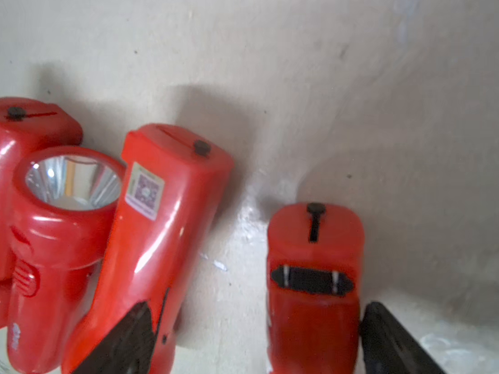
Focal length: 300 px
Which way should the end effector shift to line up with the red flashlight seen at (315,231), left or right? It's right for the red flashlight seen at (315,231).
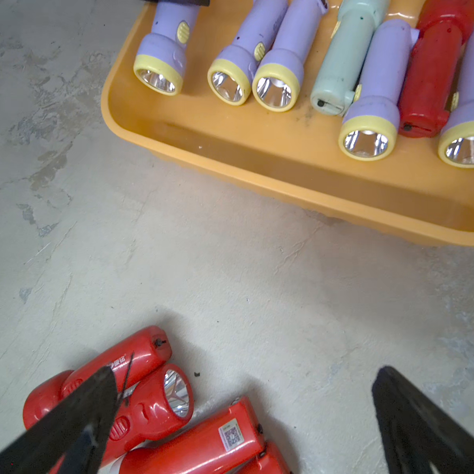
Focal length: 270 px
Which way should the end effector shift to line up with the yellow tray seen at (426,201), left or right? It's right for the yellow tray seen at (426,201).
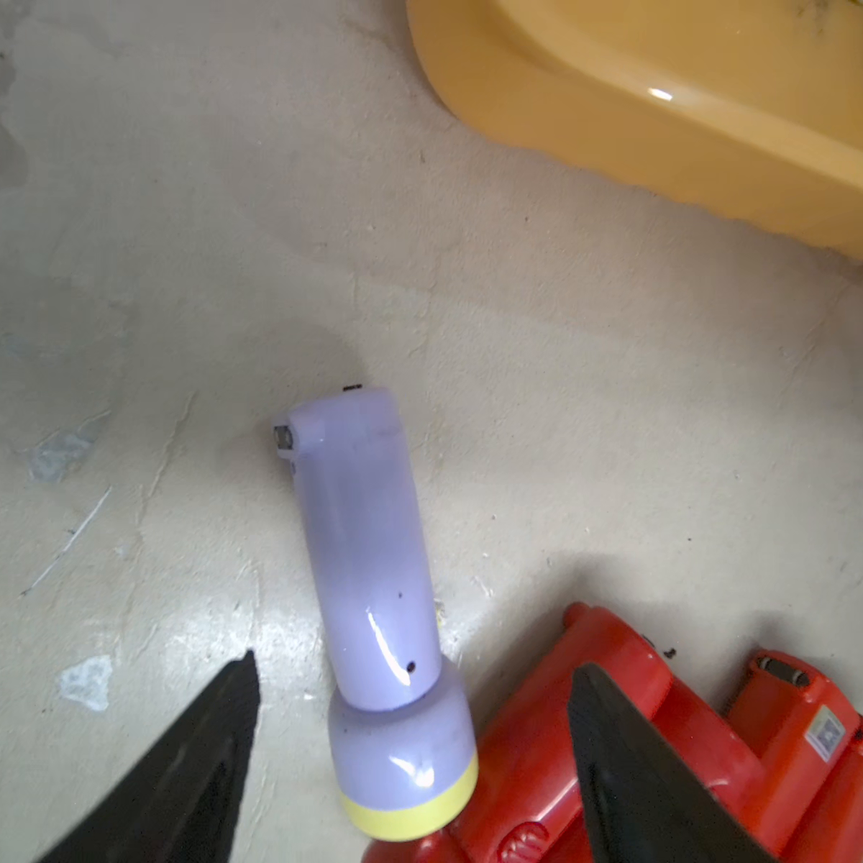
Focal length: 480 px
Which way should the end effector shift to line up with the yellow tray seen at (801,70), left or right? It's right for the yellow tray seen at (801,70).
